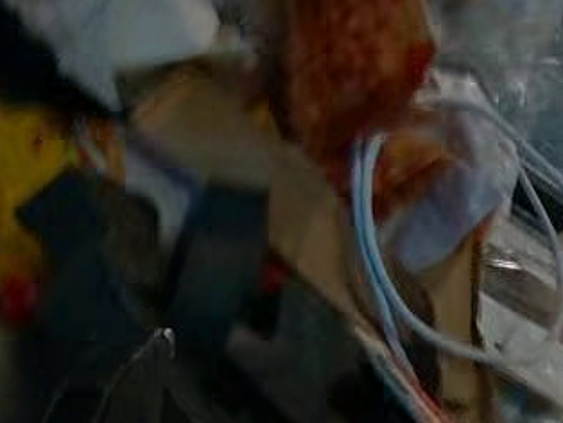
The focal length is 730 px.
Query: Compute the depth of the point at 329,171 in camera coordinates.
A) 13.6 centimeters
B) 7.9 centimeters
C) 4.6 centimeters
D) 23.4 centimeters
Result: D)
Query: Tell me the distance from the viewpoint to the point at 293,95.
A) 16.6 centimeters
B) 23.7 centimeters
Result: B)
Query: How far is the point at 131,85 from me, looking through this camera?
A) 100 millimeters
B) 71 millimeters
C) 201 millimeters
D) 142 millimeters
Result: C)
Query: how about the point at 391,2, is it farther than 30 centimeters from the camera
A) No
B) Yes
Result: A)
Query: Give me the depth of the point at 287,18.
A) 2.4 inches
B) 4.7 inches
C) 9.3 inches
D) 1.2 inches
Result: C)
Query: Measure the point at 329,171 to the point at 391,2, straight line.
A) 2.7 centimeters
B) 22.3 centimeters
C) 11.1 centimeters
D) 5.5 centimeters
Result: D)
